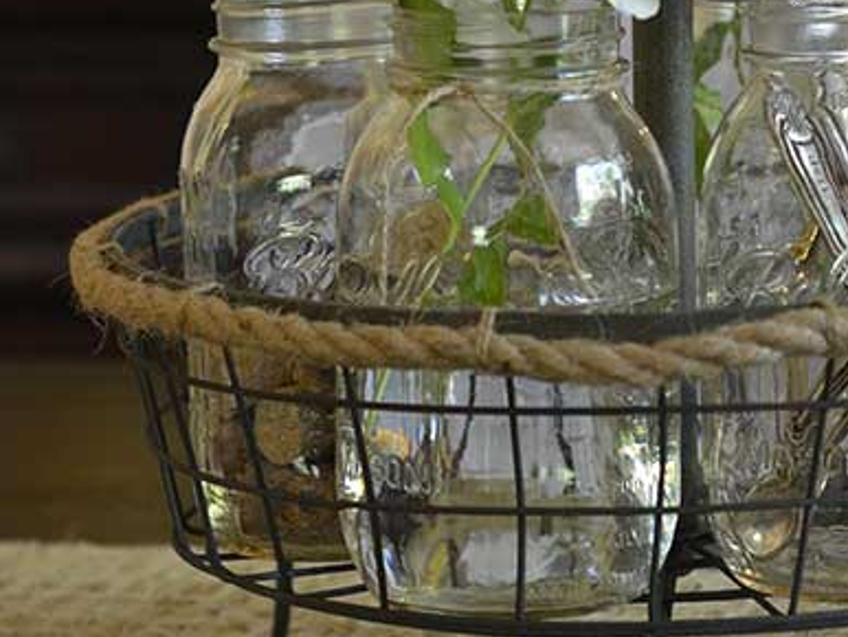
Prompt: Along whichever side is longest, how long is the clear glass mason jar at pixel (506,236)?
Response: 17.2 cm.

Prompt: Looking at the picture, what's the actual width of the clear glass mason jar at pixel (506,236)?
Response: 9.3 cm.

